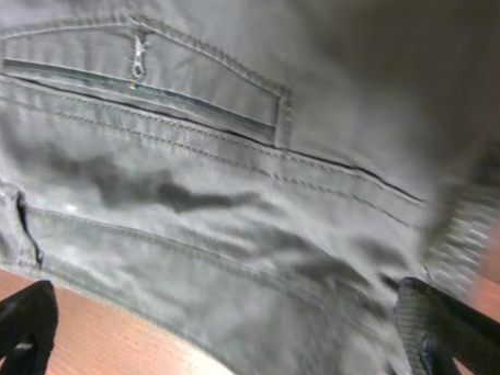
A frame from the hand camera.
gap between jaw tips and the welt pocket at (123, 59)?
The fingertips are 0.113 metres from the welt pocket at (123, 59).
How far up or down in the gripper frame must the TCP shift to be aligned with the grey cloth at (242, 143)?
The up/down move of the end effector in its own frame that lines it up with the grey cloth at (242, 143) is 0.023 metres up.
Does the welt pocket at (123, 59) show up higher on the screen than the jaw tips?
Yes.
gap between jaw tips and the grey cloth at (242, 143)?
The fingertips are 0.072 metres from the grey cloth at (242, 143).
